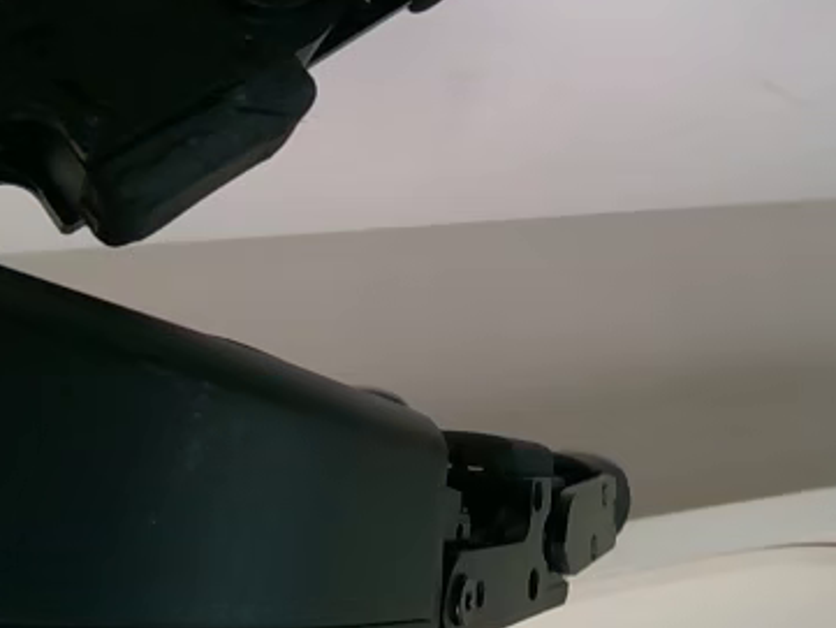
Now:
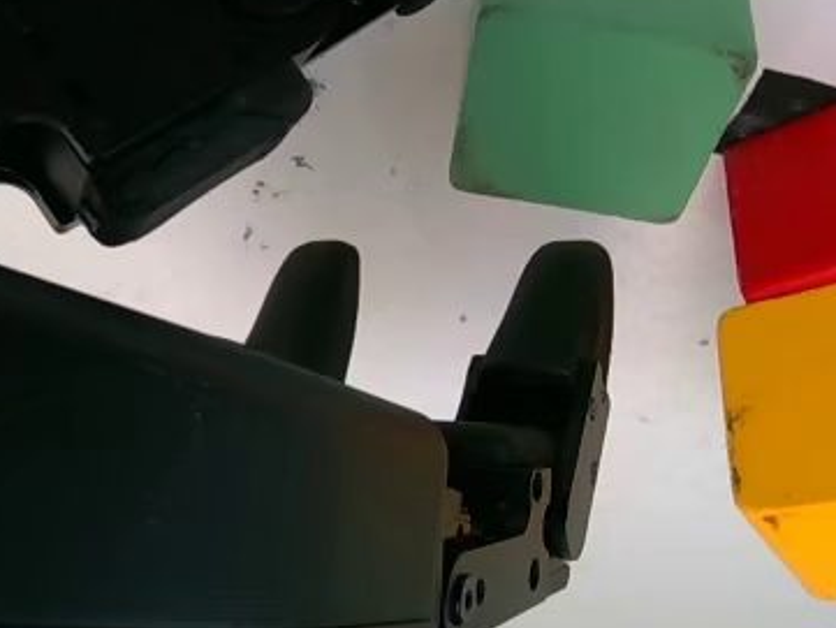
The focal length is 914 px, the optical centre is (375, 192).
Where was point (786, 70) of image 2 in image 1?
out of view
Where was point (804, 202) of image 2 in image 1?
out of view
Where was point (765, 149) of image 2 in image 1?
out of view
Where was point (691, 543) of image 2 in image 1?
out of view
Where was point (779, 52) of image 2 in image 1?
out of view
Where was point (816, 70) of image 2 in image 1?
out of view
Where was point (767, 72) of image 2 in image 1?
out of view
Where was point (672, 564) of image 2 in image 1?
out of view
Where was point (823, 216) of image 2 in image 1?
out of view
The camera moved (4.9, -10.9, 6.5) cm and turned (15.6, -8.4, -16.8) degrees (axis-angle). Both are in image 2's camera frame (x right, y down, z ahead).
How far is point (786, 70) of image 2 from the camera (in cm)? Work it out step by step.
Same point in image 1: out of view, so can't triangulate
Depth ≈ 20.8 cm
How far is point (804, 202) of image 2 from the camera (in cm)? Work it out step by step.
Same point in image 1: out of view, so can't triangulate
Depth ≈ 20.0 cm
